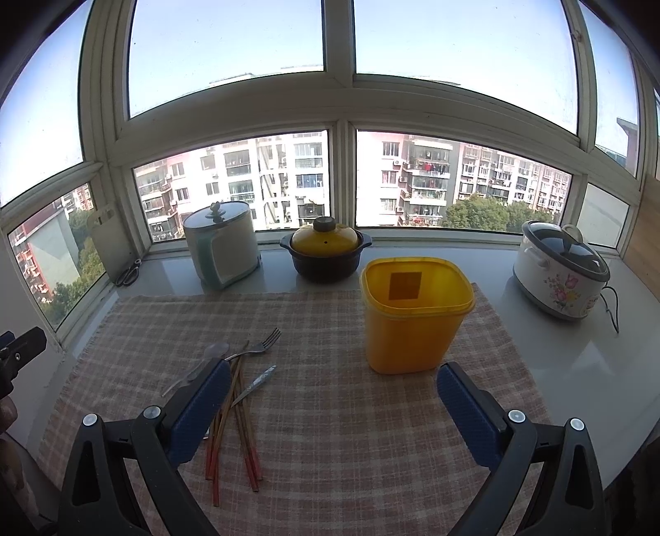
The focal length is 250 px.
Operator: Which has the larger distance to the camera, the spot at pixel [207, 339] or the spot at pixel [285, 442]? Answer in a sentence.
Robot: The spot at pixel [207, 339] is further.
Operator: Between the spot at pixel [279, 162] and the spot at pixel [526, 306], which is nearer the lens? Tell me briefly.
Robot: The spot at pixel [526, 306], it seems.
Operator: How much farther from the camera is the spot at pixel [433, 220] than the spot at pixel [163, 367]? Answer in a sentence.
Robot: The spot at pixel [433, 220] is 0.349 m farther back.
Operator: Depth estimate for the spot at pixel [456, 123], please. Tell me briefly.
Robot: About 0.476 m.
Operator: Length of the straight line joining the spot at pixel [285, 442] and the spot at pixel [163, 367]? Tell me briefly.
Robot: Around 0.261 m.
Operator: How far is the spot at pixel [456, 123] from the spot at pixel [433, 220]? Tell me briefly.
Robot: ~0.309 m
